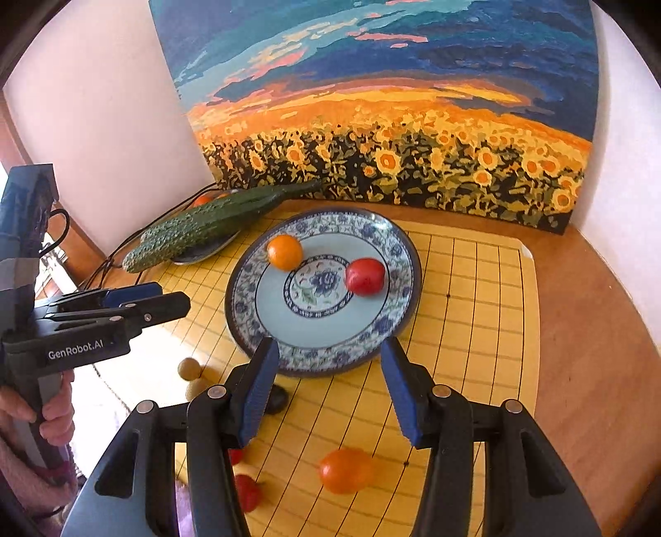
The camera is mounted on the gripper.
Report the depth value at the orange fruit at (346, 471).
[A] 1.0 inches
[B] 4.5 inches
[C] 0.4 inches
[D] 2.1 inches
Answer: B
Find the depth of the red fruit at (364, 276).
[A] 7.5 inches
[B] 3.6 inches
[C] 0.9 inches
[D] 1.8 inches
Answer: A
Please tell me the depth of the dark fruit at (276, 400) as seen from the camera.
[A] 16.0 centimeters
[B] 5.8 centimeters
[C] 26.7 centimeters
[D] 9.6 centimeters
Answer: A
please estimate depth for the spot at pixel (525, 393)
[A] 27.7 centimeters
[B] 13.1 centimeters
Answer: B
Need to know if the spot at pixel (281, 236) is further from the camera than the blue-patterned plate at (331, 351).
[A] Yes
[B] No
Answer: A
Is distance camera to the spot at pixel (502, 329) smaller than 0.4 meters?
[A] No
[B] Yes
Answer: B
